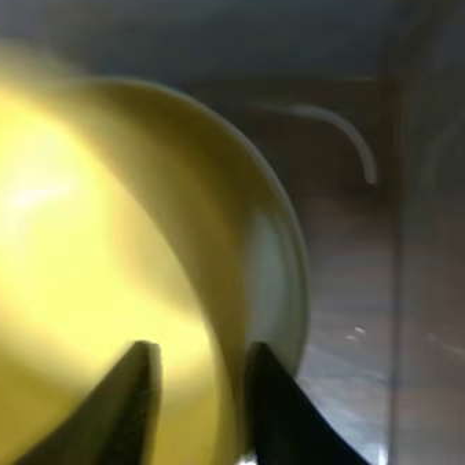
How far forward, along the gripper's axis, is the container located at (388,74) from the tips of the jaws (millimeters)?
93

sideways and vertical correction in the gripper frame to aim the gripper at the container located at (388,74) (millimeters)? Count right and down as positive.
+68, -51

